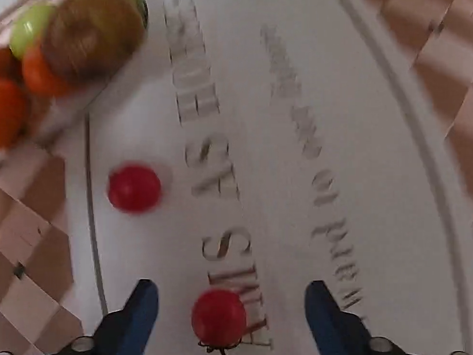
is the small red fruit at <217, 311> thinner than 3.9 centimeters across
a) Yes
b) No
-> a)
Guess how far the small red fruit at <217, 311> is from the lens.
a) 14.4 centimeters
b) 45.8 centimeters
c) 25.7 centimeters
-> a)
